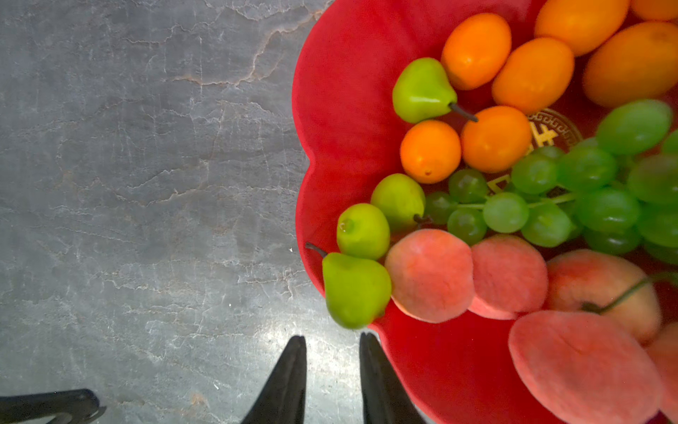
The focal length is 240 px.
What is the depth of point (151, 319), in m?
0.228
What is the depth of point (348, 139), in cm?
13.8
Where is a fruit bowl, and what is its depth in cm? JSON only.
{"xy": [450, 359], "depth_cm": 12.1}
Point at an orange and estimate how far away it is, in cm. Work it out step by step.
Position in the image: (476, 49)
Endpoints: (464, 21), (491, 79)
Size in pixels = √((491 - 464)² + (79 - 21)²) = 64 px
Real size ≈ 3.2 cm
Depth = focal length · real size / size in pixels = 240 · 3.2 / 64 = 12.0 cm
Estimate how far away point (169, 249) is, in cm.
21.9
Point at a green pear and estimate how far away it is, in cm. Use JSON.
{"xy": [424, 94], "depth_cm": 12.6}
